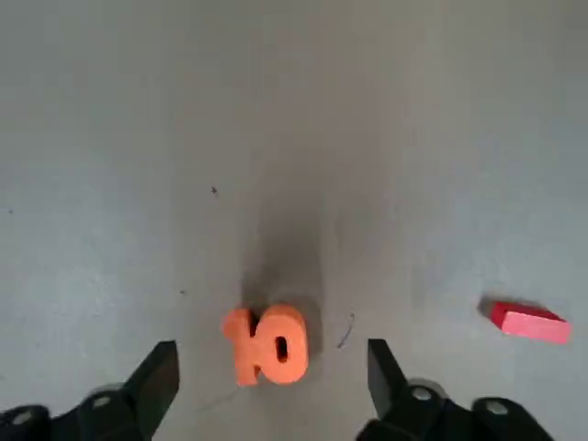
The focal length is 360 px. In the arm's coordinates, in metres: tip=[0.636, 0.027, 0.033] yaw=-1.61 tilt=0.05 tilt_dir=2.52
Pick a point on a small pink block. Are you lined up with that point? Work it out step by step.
Small pink block: pixel (531, 322)
Going straight down, the gripper lands at: (278, 329)
Offset right in the image: about 0.121 m
Offset up in the image: about 0.004 m
Image right, in the arm's axes = (cos(yaw), sin(yaw)) = (cos(-1.61), sin(-1.61)) = (-0.039, -0.999)
Image up, in the arm's axes = (-sin(yaw), cos(yaw)) = (0.999, -0.039)
Move = offset right * image right + offset up * image up = 0.121 * (-0.039, -0.999) + 0.004 * (0.999, -0.039) = (-0.001, -0.121) m
Goal = tip + move = (0.636, 0.027) + (-0.001, -0.121) = (0.635, -0.094) m
Distance to move = sqrt((-0.001)^2 + (-0.121)^2) = 0.121 m
Lined up (within 0.02 m)? 0.121 >= 0.02, so no
